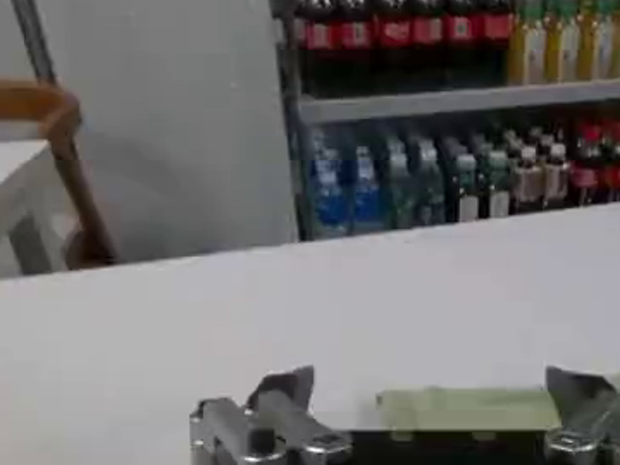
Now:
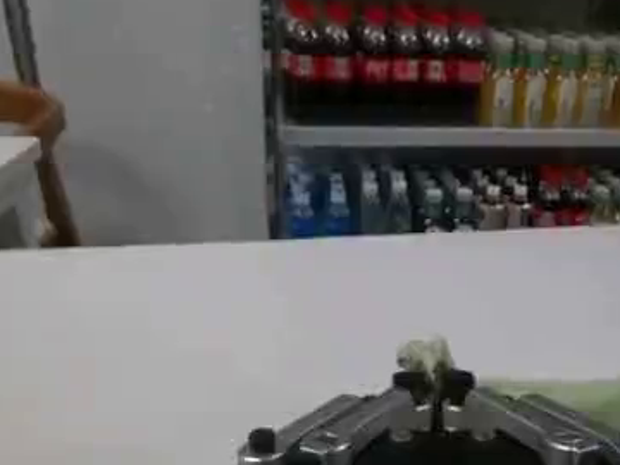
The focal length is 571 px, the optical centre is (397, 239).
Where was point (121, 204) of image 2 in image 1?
[149, 193]
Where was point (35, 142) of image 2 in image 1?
[45, 146]
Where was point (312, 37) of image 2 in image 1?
[325, 3]
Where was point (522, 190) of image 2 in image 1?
[559, 149]
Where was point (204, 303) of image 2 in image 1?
[221, 331]
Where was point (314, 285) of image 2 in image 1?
[344, 298]
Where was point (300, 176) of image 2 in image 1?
[325, 152]
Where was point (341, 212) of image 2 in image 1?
[370, 188]
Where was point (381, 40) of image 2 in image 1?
[399, 0]
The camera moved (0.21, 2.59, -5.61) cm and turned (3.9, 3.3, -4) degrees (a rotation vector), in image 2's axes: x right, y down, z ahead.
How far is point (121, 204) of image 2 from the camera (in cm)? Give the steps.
In image 1: (149, 193)
Lens distortion: small
Corrected for the turn = (149, 193) rotated by (-3.9, -3.3, 4) degrees = (113, 213)
Disparity in y = 213 - 204 = 9 px, too small to triangulate
Depth by eye: about 172.3 cm
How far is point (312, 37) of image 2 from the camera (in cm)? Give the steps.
In image 1: (325, 3)
Lens distortion: small
Corrected for the turn = (325, 3) rotated by (-3.9, -3.3, 4) degrees = (309, 40)
Disparity in x = 309 - 312 = -3 px, too small to triangulate
Depth by eye: about 112.9 cm
